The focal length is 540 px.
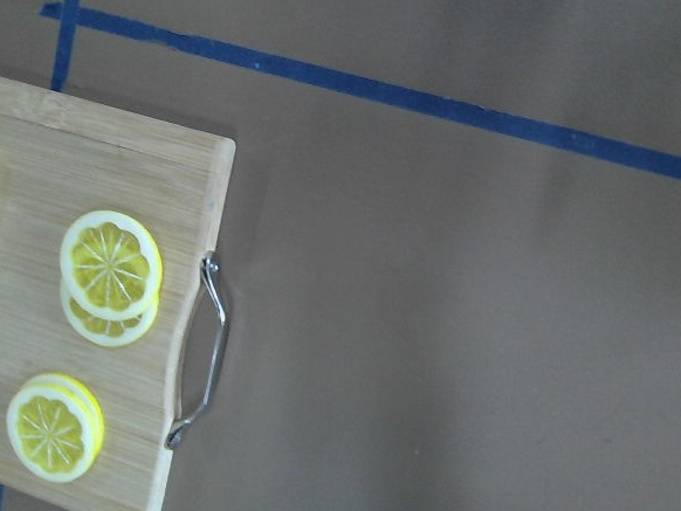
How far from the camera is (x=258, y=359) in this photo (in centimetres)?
30.6

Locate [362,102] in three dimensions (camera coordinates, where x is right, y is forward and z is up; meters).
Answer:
(0.011, 0.273, 0.077)

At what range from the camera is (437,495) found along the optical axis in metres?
0.30

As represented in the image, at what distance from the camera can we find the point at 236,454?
0.32 m

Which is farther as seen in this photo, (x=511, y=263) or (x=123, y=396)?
(x=123, y=396)

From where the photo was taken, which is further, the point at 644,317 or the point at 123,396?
the point at 123,396

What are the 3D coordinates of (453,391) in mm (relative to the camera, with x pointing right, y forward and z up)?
(60, 286, -72)

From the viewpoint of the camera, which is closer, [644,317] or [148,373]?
[644,317]

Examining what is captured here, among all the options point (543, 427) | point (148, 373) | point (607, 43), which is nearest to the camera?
point (607, 43)

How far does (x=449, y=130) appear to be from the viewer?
26.7 cm

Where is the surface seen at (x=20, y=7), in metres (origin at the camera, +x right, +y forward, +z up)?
(-0.179, 0.302, 0.139)

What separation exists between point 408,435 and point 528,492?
0.226 feet

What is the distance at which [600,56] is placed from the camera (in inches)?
9.77

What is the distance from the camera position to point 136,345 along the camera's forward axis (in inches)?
11.78

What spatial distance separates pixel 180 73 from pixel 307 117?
7.4 centimetres

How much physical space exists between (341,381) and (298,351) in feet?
0.09

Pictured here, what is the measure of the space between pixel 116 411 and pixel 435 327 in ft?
0.61

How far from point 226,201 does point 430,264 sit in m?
0.12

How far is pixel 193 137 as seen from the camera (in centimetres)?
27.7

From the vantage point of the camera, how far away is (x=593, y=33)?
247 millimetres

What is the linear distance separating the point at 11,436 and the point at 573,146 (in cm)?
34.6

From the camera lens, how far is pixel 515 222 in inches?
10.51

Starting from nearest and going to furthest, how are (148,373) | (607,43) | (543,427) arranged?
(607,43)
(543,427)
(148,373)
